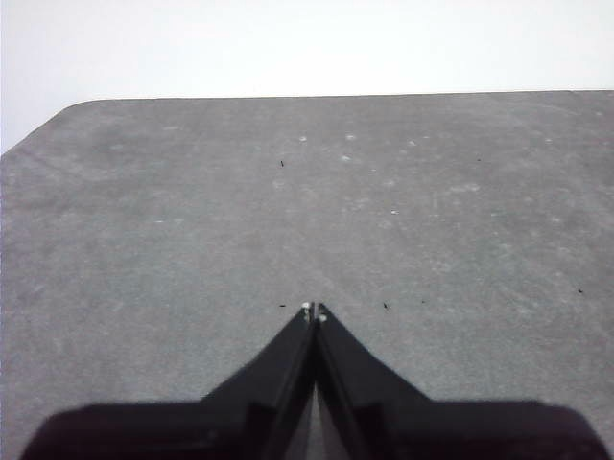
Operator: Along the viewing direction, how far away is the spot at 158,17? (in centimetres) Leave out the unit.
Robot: 66.5
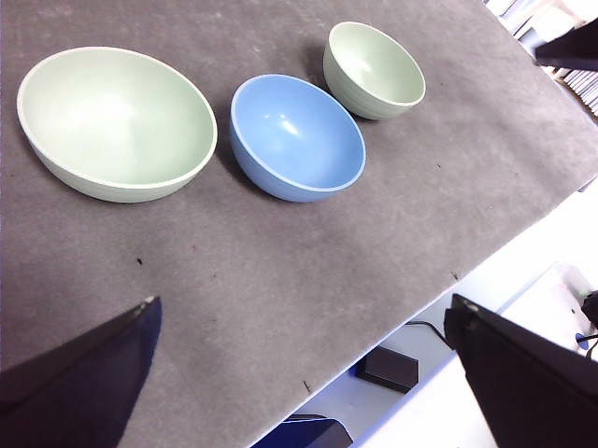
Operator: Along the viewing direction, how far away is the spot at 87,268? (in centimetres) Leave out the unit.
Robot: 30.4
